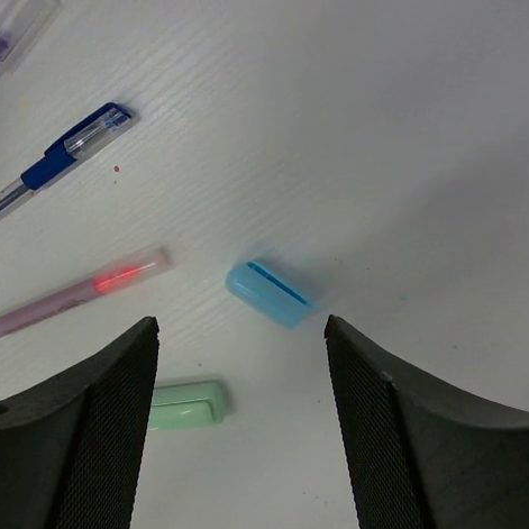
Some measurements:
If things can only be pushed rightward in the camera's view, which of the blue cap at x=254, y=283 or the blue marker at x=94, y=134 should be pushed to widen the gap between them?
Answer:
The blue cap
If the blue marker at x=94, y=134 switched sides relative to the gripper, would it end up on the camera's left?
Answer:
No
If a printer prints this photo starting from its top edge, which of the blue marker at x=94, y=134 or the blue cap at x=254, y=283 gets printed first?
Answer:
The blue marker
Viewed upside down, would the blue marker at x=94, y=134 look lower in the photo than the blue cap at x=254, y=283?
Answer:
Yes
